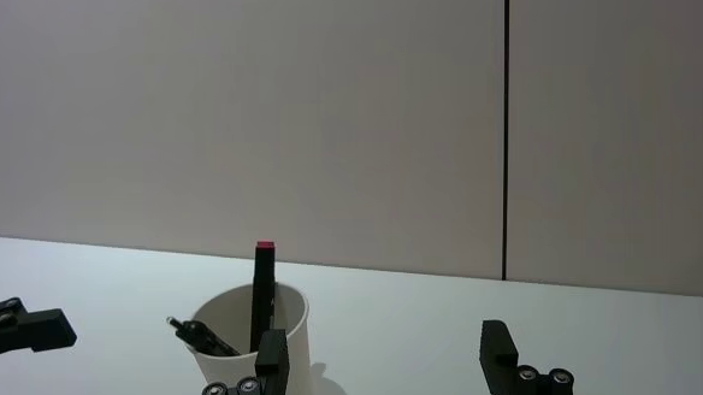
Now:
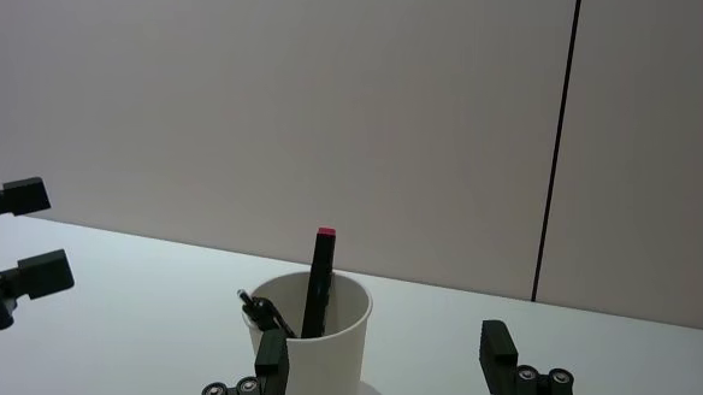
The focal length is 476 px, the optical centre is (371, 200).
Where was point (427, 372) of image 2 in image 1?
[390, 363]
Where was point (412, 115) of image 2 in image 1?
[359, 108]
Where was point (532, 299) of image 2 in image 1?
[502, 278]
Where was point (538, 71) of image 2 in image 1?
[476, 53]
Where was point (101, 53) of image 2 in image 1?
[60, 77]
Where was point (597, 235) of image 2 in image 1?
[556, 211]
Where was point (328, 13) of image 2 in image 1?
[263, 16]
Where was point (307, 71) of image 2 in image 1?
[254, 75]
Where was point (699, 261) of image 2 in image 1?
[660, 228]
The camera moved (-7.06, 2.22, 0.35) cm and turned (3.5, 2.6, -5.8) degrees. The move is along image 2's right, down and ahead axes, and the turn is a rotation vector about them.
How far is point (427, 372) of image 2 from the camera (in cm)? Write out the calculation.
In image 1: (390, 363)
Lens distortion: small
Without the rotation = (390, 363) rotated by (-3.5, -2.6, 5.8) degrees = (350, 396)
Disparity in x = 350 - 427 = -77 px
Pixels from centre = 350 - 371 = -21 px
Depth = (focal length * move right - pixels from centre * move ahead) / disparity = (476 * (-7.06) - (-21) * 0.35) / (-77) = (-3360.56 - (-7.35)) / (-77) = -3353.21 / (-77) = 43.5 cm
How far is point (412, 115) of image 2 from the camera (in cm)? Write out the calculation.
In image 1: (359, 108)
Lens distortion: small
Without the rotation = (359, 108) rotated by (-3.5, -2.6, 5.8) degrees = (345, 136)
Disparity in x = 345 - 412 = -67 px
Pixels from centre = 345 - 371 = -26 px
Depth = (focal length * move right - pixels from centre * move ahead) / disparity = (476 * (-7.06) - (-26) * 0.35) / (-67) = (-3360.56 - (-9.1)) / (-67) = -3351.46 / (-67) = 50.0 cm
